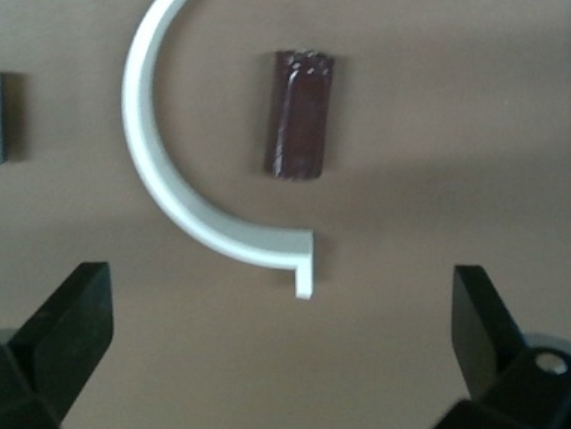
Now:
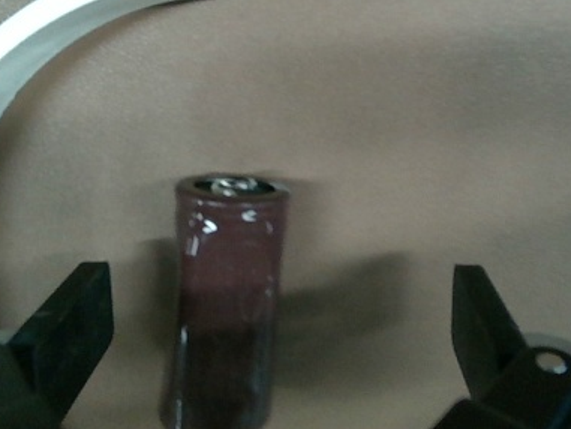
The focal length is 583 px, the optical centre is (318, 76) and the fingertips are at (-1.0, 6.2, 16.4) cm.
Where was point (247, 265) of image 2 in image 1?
[315, 90]
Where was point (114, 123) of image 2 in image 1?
[237, 20]
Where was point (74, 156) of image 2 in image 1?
[215, 38]
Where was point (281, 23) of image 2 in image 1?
out of view
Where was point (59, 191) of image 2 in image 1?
[208, 56]
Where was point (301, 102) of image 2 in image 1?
[341, 12]
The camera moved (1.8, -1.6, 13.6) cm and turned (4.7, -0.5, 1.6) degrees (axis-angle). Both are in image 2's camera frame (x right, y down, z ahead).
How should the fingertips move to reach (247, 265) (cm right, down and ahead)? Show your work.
Same point in image 1: (315, 90)
Lens distortion: small
Without the rotation = (315, 90) rotated by (-4.7, 0.5, -1.6) degrees = (321, 138)
Disparity in y = 138 − 265 = -127 px
Pixels from centre = 138 − 76 = 62 px
Depth = (focal length × move down − pixels from centre × move ahead) ÷ disparity = (583 × (-1.6) − 62 × 13.6) ÷ (-127) = (-932.8 − 843.2) ÷ (-127) = -1776 ÷ (-127) = 14.0 cm
Right of the camera = (x − centre x) × depth ÷ focal length = (247 − 318) × 14.0 ÷ 583 = -1.7 cm
Down from the camera = (y − centre y) × depth ÷ focal length = (265 − 76) × 14.0 ÷ 583 = 4.5 cm
From the fingertips = (right, down, depth) − fingertips = (-1.7, 4.5, 14.0) − (-1.0, 6.2, 16.4) = (-0.7, -1.7, -2.4) cm
Is that point where the fingertips would close? no
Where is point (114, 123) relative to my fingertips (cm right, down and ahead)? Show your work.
Same point in image 1: (237, 20)
Lens distortion: small
Without the rotation = (237, 20) rotated by (-4.7, 0.5, -1.6) degrees = (242, 70)
Disparity in x = 242 − 114 = 128 px
Pixels from centre = 242 − 318 = -76 px
Depth = (focal length × move right − pixels from centre × move ahead) ÷ disparity = (583 × 1.8 − (-76) × 13.6) ÷ 128 = (1049.4 − (-1033.6)) ÷ 128 = 2083 ÷ 128 = 16.3 cm
Right of the camera = (x − centre x) × depth ÷ focal length = (114 − 318) × 16.3 ÷ 583 = -5.7 cm
Down from the camera = (y − centre y) × depth ÷ focal length = (123 − 76) × 16.3 ÷ 583 = 1.3 cm
From the fingertips = (right, down, depth) − fingertips = (-5.7, 1.3, 16.3) − (-1.0, 6.2, 16.4) = (-4.7, -4.9, -0.1) cm
Is that point where the fingertips would close? no
